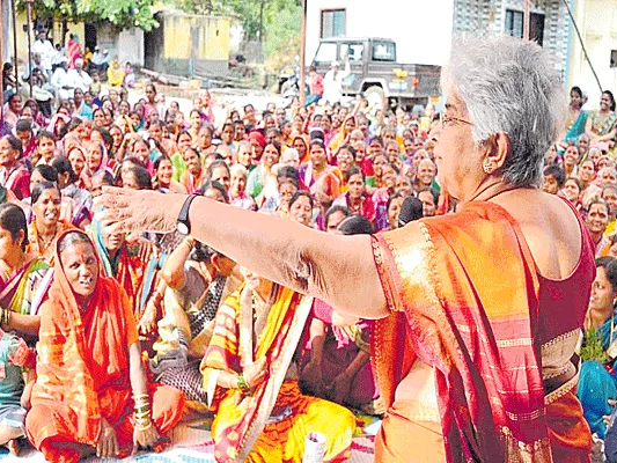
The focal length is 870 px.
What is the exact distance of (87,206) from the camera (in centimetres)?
503

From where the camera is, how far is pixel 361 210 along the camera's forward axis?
612 cm

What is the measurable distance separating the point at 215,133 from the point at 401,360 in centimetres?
828

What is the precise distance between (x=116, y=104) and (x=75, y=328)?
8.23 m

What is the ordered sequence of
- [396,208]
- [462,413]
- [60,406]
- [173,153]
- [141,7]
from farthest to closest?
[141,7]
[173,153]
[396,208]
[60,406]
[462,413]

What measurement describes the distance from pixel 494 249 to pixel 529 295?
0.28 feet

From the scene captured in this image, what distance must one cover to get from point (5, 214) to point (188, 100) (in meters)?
11.2

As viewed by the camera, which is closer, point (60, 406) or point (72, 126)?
point (60, 406)

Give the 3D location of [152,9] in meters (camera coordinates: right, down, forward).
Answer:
(-2.53, -3.58, 14.11)

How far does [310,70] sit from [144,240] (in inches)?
472

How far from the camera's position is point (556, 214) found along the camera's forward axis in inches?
54.6

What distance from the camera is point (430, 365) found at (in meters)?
1.40

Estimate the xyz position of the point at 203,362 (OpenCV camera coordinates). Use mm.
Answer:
(-396, 494, 3281)

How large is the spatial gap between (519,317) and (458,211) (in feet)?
0.62

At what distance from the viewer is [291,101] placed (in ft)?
53.1

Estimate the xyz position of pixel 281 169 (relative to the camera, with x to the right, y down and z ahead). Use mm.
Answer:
(-185, -429, 6058)

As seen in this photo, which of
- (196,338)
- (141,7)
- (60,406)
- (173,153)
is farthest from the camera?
(141,7)

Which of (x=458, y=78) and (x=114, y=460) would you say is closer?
(x=458, y=78)

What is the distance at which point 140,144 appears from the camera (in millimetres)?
7013

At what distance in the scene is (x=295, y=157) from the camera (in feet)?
24.3

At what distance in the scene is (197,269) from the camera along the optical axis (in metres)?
4.00

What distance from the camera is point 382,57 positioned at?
15.4 meters

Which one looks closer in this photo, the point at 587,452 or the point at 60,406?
the point at 587,452
